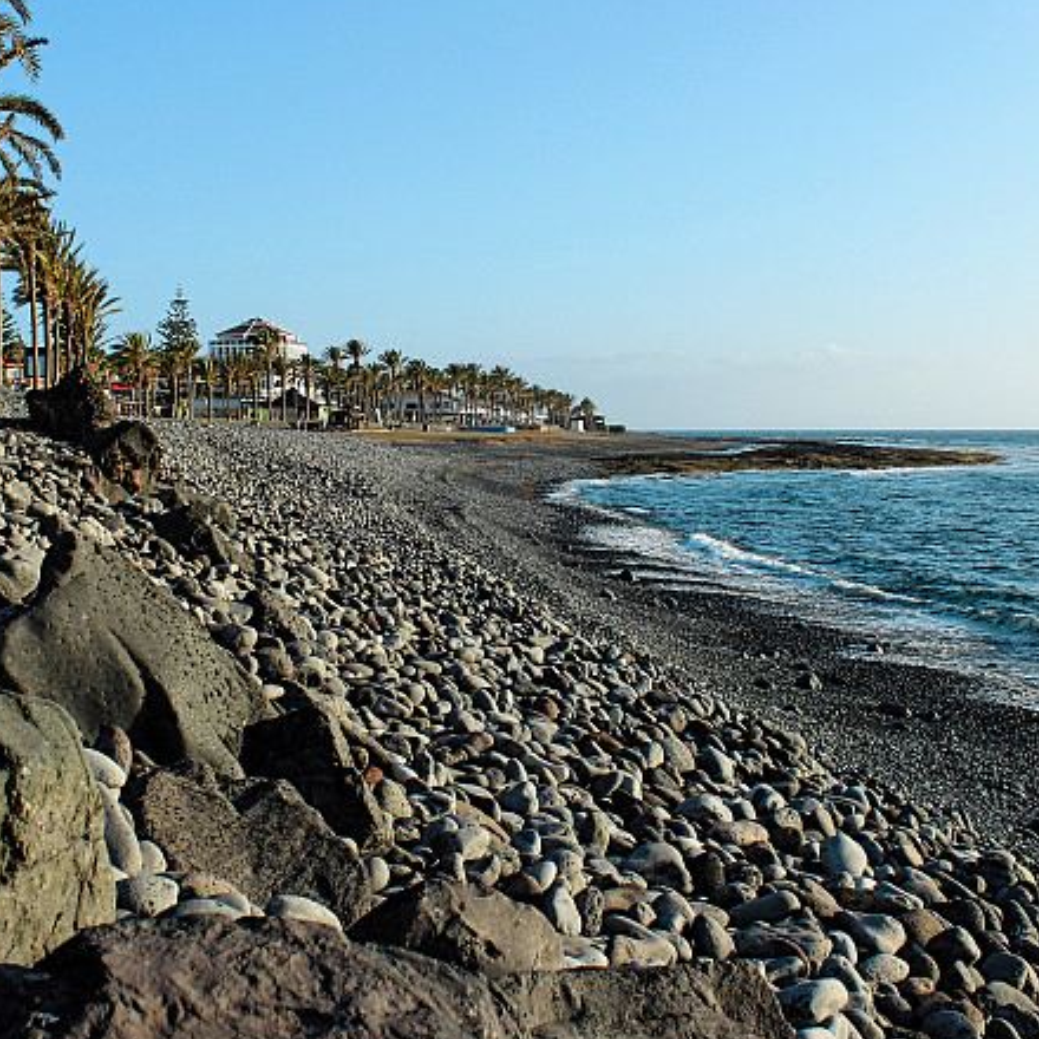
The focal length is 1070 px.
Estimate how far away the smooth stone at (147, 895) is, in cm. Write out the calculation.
Endpoints: (116, 895), (178, 895)
Actual span ~ 21.7 cm
Span in pixels = 178 - 116 = 62 px
Depth = focal length * actual span / span in pixels = 1070 * 21.7 / 62 = 374.5 cm
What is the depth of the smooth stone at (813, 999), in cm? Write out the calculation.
Endpoints: (783, 1012), (847, 990)
Actual span ~ 28.9 cm
Span in pixels = sqrt((847 - 783)**2 + (1012 - 990)**2) = 68 px
Depth = focal length * actual span / span in pixels = 1070 * 28.9 / 68 = 454.8 cm
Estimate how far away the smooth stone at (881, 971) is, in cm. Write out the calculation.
Endpoints: (859, 965), (909, 974)
Actual span ~ 24.7 cm
Span in pixels = sqrt((909 - 859)**2 + (974 - 965)**2) = 51 px
Depth = focal length * actual span / span in pixels = 1070 * 24.7 / 51 = 518.2 cm
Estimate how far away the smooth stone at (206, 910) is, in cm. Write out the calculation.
Endpoints: (169, 912), (243, 916)
Actual span ~ 25.7 cm
Span in pixels = sqrt((243 - 169)**2 + (916 - 912)**2) = 74 px
Depth = focal length * actual span / span in pixels = 1070 * 25.7 / 74 = 371.6 cm
